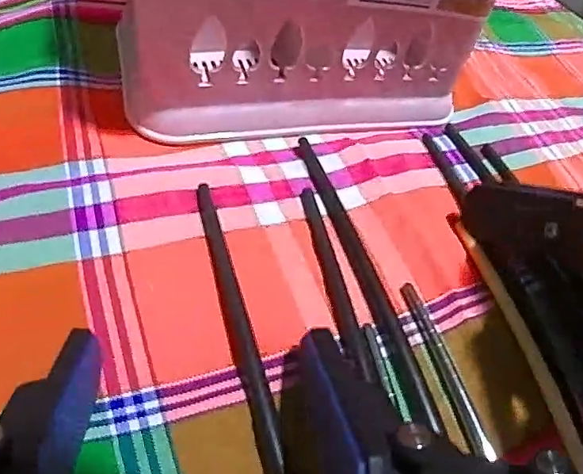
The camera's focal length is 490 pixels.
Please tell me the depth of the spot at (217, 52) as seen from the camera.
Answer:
About 15.1 centimetres.
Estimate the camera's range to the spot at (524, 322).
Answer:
Around 14.9 centimetres.
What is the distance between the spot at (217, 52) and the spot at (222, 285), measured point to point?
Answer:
~7.6 centimetres
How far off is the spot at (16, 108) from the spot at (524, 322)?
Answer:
Just about 19.8 centimetres.
